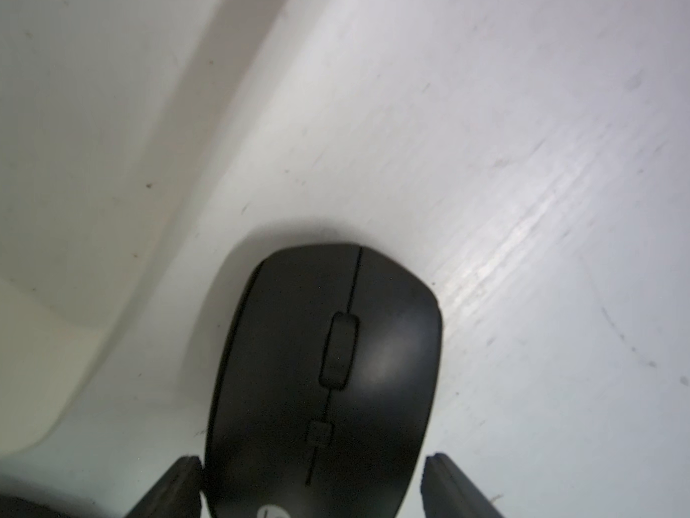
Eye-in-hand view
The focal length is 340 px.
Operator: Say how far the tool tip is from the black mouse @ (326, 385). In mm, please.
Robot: 28 mm.
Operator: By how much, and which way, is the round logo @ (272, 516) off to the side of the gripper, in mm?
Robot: Left: 12 mm.
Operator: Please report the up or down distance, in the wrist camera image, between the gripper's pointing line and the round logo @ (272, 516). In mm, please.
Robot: Down: 2 mm.
